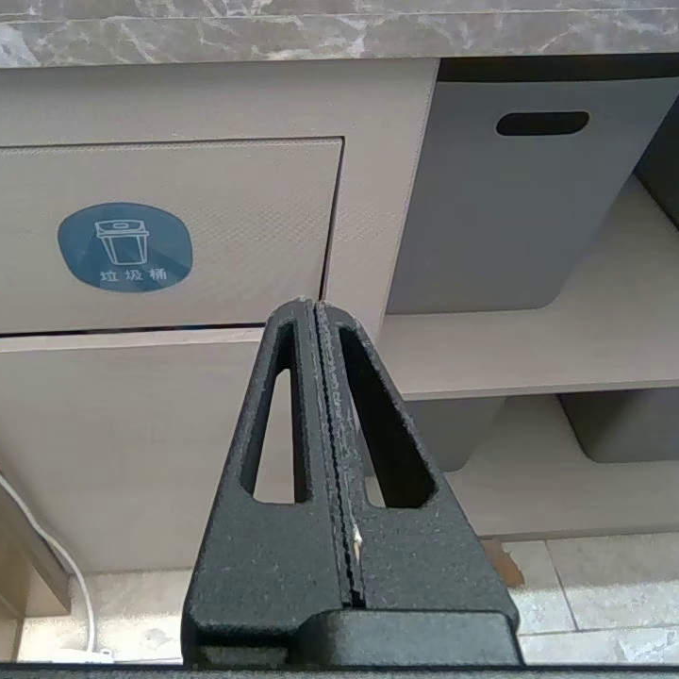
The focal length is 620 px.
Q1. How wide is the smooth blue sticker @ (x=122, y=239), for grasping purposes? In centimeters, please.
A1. Just about 9.9 centimeters.

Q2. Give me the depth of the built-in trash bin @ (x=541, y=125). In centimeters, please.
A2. Approximately 54.5 centimeters.

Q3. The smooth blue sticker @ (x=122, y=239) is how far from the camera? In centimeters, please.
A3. The smooth blue sticker @ (x=122, y=239) sits about 46.4 centimeters away.

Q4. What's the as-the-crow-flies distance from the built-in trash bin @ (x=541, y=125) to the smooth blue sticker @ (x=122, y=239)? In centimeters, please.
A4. About 38.2 centimeters.

